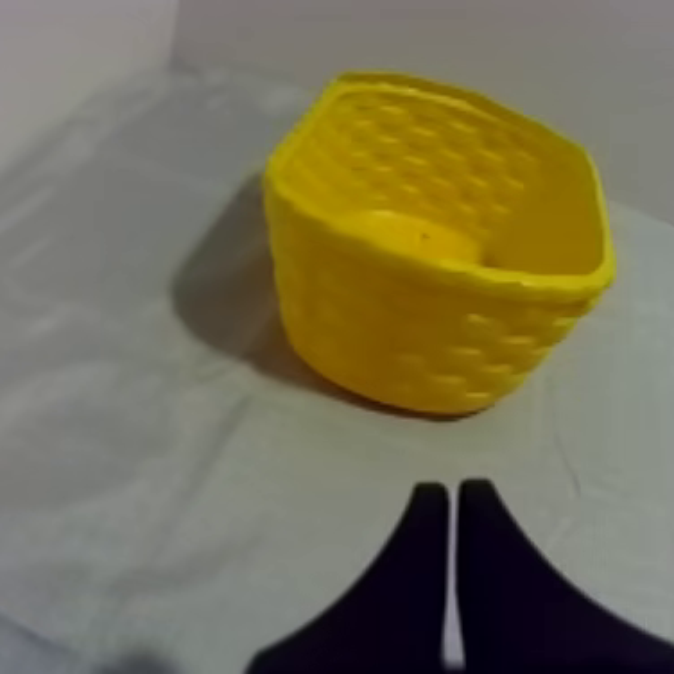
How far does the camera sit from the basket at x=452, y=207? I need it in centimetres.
It's 53.3 cm away.
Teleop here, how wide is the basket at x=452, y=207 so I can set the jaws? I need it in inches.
7.0 in, roughly.
